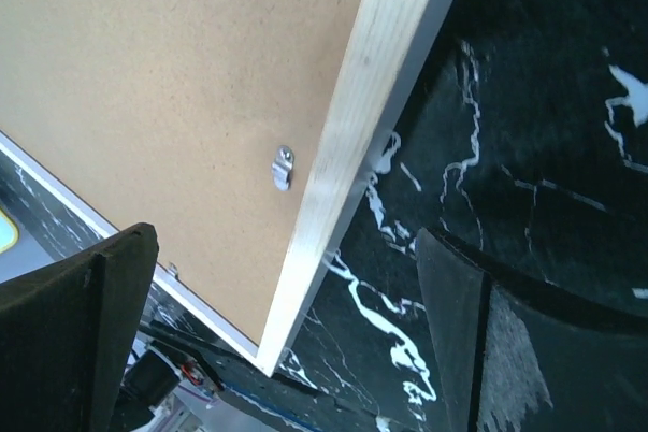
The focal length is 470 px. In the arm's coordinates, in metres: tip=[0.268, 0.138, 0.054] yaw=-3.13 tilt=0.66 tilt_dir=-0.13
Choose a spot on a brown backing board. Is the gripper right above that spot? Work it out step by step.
Brown backing board: at (138, 34)
Where the gripper would land: (330, 186)
Error right in the image ≈ -0.106 m
Error up in the image ≈ 0.021 m
Image right, in the arm's axes = (cos(yaw), sin(yaw)) = (cos(-3.13), sin(-3.13)) = (-1.000, -0.012)
Image up, in the arm's axes = (-sin(yaw), cos(yaw)) = (0.012, -1.000)
Move = error right · image right + error up · image up = -0.106 · (-1.000, -0.012) + 0.021 · (0.012, -1.000) = (0.106, -0.020) m
Goal = tip + move = (0.268, 0.138) + (0.106, -0.020) = (0.374, 0.118) m
Distance to move = √(0.106² + (-0.020)²) = 0.108 m
Lined up (within 0.02 m)? 0.108 ≥ 0.02, so no
